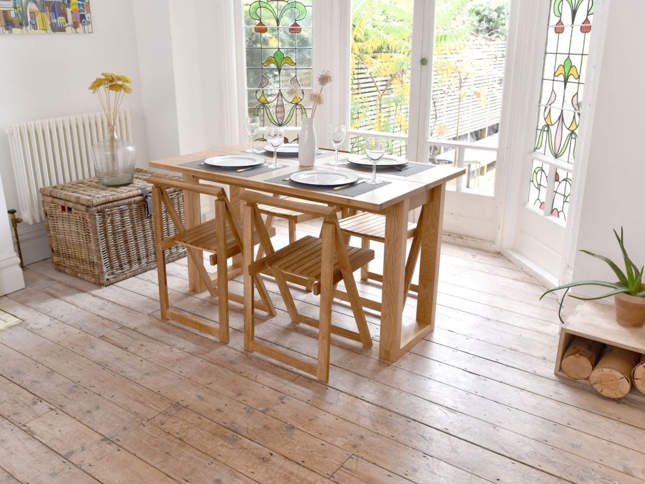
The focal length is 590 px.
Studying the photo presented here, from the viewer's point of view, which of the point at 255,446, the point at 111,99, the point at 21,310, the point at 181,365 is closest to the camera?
the point at 255,446

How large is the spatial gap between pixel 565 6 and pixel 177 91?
99.8 inches

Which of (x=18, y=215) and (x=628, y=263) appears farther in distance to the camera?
(x=18, y=215)

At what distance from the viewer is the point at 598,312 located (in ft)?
8.56

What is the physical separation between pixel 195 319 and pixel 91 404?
778mm

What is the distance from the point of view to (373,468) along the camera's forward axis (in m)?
2.03

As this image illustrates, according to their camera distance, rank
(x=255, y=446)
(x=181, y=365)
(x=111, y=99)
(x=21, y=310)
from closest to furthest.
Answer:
(x=255, y=446) → (x=181, y=365) → (x=21, y=310) → (x=111, y=99)

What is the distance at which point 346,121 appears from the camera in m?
4.38

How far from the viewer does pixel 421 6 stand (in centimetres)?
387

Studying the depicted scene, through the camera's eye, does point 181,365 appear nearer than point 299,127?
Yes

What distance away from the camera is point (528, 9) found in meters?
3.53

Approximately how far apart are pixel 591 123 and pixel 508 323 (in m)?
1.06

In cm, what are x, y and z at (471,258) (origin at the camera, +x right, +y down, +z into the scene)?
(100, 11, 395)

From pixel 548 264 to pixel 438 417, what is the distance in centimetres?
167

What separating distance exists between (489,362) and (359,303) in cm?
66

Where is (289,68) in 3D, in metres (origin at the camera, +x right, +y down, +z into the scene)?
(-0.24, -1.29, 4.34)

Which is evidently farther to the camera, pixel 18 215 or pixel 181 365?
pixel 18 215

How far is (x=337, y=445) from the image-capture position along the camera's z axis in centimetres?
214

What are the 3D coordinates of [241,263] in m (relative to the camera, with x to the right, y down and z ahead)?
(-0.50, 0.14, 3.62)

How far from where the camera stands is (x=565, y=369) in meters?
2.52

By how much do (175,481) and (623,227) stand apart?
2.11m

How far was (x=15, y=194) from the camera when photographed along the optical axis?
370 centimetres

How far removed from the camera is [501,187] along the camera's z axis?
3.95 m
